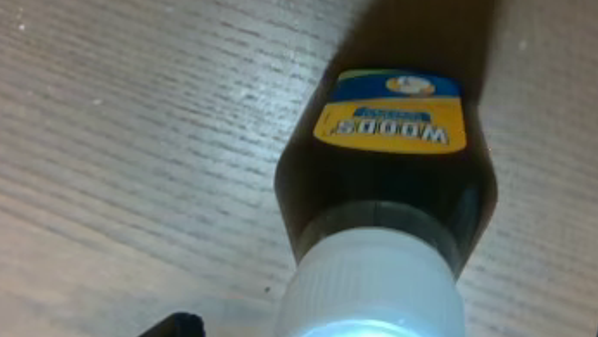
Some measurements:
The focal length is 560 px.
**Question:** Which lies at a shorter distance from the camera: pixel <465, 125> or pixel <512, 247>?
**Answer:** Pixel <465, 125>.

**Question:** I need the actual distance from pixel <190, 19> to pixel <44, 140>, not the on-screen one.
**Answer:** Around 72 millimetres.

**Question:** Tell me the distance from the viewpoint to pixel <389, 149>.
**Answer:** Around 115 millimetres.

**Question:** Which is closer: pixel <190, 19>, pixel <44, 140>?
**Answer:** Pixel <190, 19>.

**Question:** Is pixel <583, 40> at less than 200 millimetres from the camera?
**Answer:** Yes.

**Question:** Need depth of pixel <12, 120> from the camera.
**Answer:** Around 210 millimetres.

